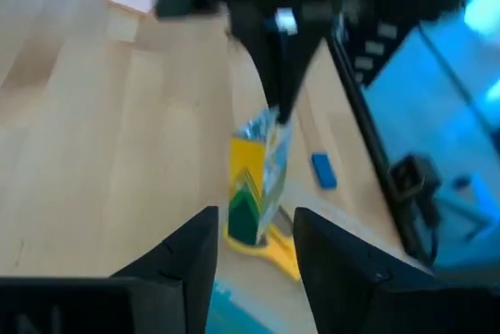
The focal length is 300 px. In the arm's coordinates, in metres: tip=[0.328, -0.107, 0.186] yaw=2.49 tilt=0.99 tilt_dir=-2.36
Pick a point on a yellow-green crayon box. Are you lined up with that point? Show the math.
Yellow-green crayon box: pixel (260, 140)
Spot straight below the gripper: (197, 317)
Offset right in the picture ~ 0.023 m
Offset up in the picture ~ 0.093 m
Picture right, in the arm's axes = (cos(yaw), sin(yaw)) = (cos(2.49), sin(2.49)) = (-0.795, 0.606)
Picture up, in the arm's axes = (-sin(yaw), cos(yaw)) = (-0.606, -0.795)
Move = offset right * picture right + offset up * picture up = 0.023 * (-0.795, 0.606) + 0.093 * (-0.606, -0.795) = (-0.075, -0.060) m
Target = tip + move = (0.328, -0.107) + (-0.075, -0.060) = (0.253, -0.167) m
Length of the move = sqrt((-0.075)**2 + (-0.060)**2) = 0.096 m
Lined up (within 0.02 m)? 0.096 >= 0.02, so no
